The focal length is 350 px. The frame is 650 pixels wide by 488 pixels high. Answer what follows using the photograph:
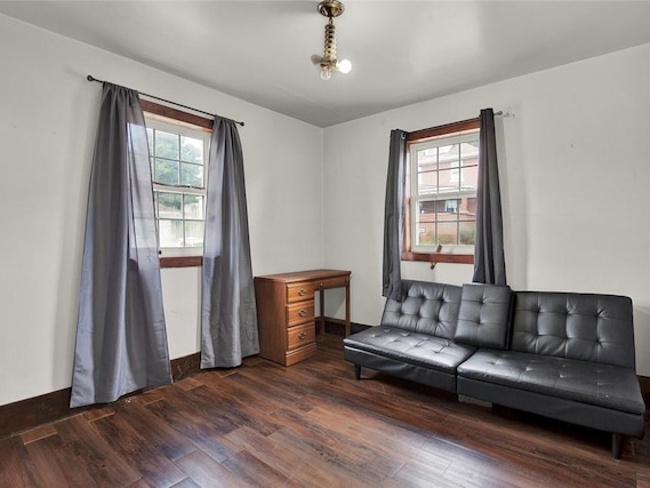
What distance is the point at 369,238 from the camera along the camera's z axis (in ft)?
13.2

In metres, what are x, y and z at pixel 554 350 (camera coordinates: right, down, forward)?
(1.67, 0.77, 2.55)

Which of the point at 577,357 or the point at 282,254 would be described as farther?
the point at 282,254

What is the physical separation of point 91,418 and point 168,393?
0.51 m

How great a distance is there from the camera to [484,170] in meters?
3.05

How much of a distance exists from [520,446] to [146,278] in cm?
273

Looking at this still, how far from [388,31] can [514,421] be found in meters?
2.68

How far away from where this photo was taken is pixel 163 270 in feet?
9.73

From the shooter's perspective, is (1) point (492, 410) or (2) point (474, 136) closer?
(1) point (492, 410)

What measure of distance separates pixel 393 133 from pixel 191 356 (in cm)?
287

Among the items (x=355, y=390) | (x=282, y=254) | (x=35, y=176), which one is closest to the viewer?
(x=35, y=176)

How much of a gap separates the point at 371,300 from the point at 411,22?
2.70 meters

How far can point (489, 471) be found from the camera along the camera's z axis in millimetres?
1813

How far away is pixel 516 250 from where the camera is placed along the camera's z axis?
3.03 metres

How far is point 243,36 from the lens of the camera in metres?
2.40

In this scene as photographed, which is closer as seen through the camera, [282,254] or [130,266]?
[130,266]

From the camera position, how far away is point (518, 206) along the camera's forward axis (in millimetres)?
3016

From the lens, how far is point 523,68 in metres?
2.84

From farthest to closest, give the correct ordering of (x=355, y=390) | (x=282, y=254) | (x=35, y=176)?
(x=282, y=254)
(x=355, y=390)
(x=35, y=176)

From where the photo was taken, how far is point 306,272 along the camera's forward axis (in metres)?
4.01

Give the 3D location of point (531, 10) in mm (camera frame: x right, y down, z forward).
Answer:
(1236, -1393, 2097)

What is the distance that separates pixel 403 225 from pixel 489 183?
96 centimetres

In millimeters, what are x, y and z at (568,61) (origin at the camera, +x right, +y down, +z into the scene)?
(1889, -1419, 2720)
